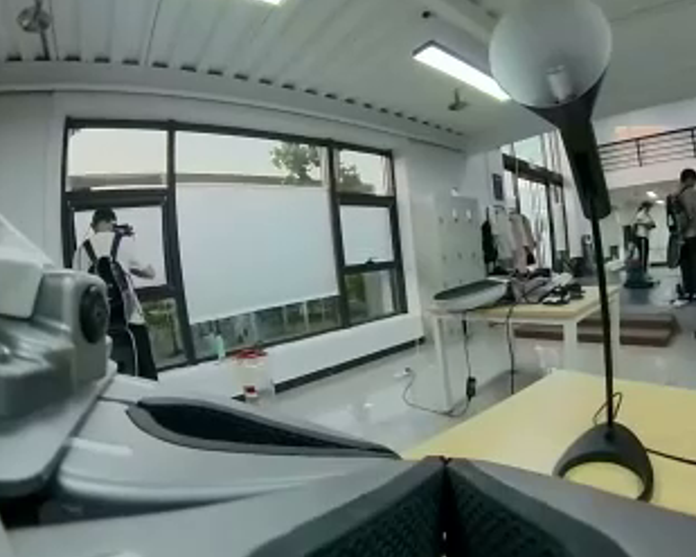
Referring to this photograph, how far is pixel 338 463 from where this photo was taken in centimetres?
9.9

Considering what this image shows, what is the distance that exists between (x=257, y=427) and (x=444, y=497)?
7.3 cm

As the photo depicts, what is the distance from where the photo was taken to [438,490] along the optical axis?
9.2cm

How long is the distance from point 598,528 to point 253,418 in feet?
0.38

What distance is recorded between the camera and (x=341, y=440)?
0.377ft

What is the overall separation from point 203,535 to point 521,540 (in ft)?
0.23

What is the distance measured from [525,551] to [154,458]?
3.63 inches

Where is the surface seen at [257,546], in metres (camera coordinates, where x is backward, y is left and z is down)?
(-0.056, 0.020, 0.050)

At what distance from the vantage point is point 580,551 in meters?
0.05

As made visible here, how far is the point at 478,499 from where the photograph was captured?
3.26 inches

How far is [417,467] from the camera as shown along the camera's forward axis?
0.305ft

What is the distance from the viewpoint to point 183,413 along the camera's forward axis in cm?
11.7

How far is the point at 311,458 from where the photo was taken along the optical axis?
97mm

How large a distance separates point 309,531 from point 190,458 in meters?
0.04

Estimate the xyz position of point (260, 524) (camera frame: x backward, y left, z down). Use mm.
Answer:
(-63, 21, 50)

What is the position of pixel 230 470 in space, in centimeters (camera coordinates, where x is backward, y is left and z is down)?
(-8.1, 3.1, 4.7)

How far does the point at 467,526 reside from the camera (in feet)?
0.28

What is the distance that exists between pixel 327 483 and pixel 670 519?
0.275 feet
